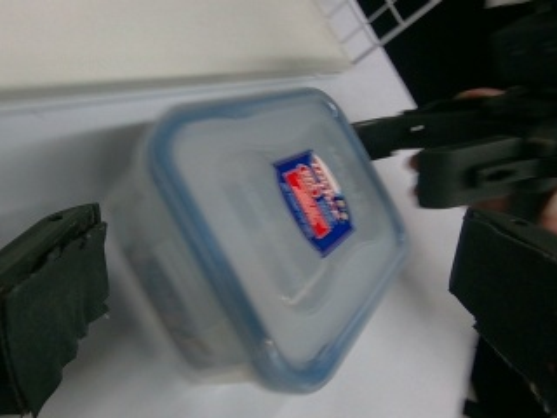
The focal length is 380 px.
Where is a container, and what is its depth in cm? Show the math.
Position in the image: (265, 235)
Edges: (190, 104), (335, 372)
Size in the image = sqrt((335 - 190)**2 + (372 - 104)**2) = 305 px
Physical size ~ 9.3 cm
Depth = focal length * physical size / size in the image = 380 * 9.3 / 305 = 11.6 cm
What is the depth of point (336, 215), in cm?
14.7
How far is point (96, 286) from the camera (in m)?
0.089
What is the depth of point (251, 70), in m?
0.219
